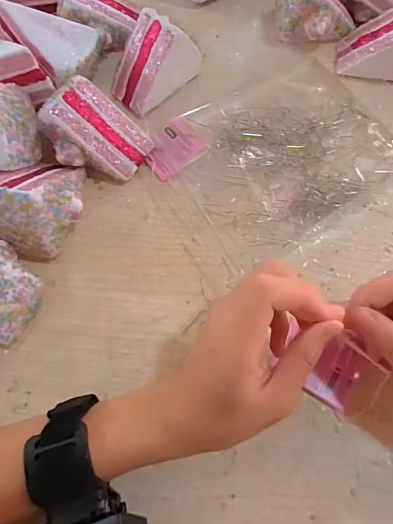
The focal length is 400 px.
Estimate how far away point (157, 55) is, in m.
0.35
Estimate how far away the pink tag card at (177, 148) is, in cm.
36.6
